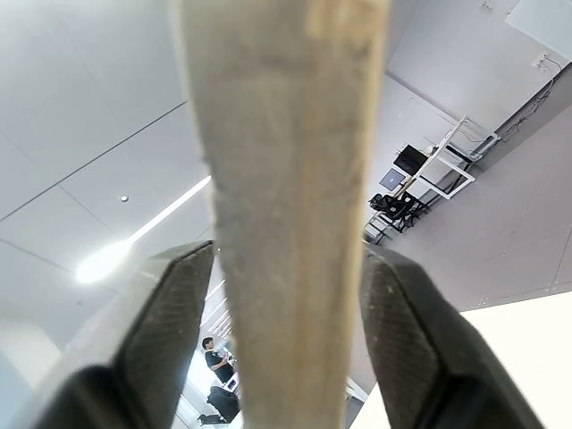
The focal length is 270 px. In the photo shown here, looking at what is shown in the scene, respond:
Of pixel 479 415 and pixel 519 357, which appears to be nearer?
pixel 479 415

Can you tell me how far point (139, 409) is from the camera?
0.200 ft

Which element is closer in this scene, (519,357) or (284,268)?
(284,268)

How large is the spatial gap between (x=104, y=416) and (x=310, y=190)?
0.065 m

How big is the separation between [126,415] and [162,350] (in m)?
0.014

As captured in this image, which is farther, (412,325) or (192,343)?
(192,343)

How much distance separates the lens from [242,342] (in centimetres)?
7.4

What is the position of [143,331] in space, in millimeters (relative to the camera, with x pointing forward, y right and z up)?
(61, -32, -23)

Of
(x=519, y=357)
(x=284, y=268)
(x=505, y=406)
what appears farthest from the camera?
(x=519, y=357)

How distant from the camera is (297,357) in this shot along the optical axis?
7.8 cm

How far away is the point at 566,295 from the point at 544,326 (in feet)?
0.188

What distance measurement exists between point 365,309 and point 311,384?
27mm

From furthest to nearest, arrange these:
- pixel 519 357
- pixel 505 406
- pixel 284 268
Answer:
pixel 519 357
pixel 284 268
pixel 505 406

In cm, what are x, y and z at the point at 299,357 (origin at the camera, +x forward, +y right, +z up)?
(7.8, 0.4, -3.7)

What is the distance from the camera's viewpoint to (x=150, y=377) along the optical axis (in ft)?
0.210

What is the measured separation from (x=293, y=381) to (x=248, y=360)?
0.049 feet

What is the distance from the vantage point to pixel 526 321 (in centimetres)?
41.7

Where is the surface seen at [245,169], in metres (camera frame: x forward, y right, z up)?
(0.065, -0.010, 0.015)

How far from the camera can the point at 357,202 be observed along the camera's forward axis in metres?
0.068

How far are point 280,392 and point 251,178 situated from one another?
6.2 cm

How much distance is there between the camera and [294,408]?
0.080 metres

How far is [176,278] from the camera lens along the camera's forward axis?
7.6 cm

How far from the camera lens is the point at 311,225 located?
0.221 feet
